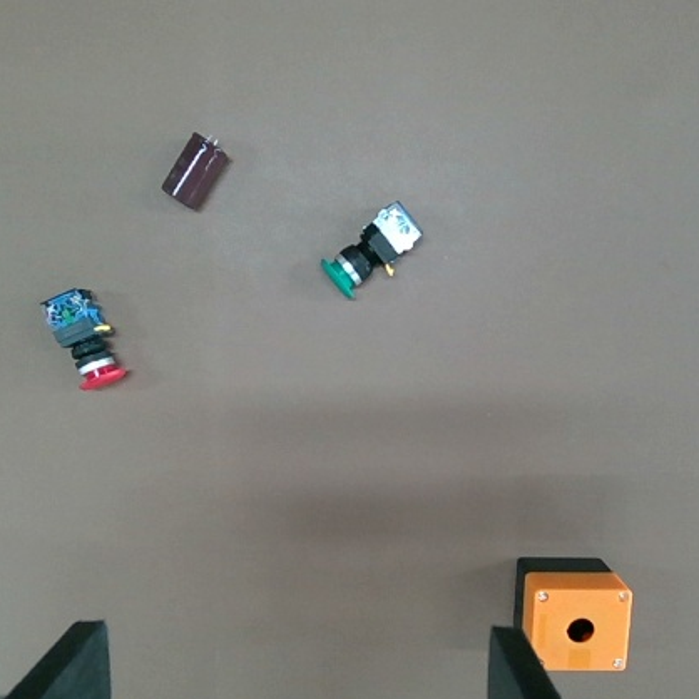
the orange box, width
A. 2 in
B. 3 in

B.

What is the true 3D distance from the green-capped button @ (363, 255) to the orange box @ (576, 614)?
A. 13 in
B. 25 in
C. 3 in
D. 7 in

A.

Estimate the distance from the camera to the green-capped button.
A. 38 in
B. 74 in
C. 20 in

C.

